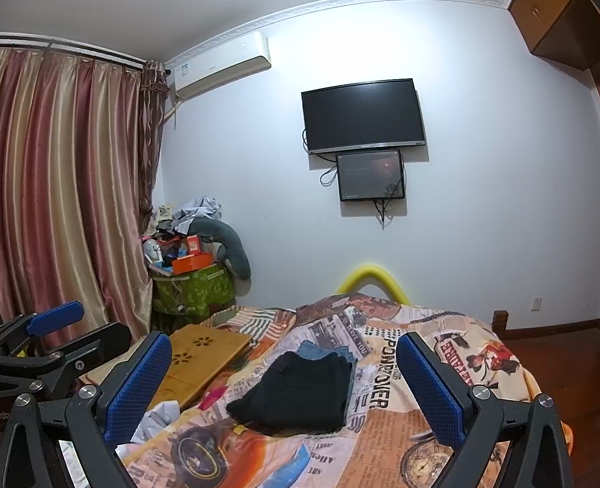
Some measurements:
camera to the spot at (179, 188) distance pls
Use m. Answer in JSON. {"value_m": 2.094}
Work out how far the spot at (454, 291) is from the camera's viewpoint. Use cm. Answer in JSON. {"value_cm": 152.7}
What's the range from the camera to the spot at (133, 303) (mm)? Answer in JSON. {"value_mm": 1544}
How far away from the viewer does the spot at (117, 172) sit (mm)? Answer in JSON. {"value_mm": 1585}
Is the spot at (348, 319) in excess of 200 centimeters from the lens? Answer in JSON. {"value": false}
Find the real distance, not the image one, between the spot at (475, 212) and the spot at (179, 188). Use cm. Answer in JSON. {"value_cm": 224.4}
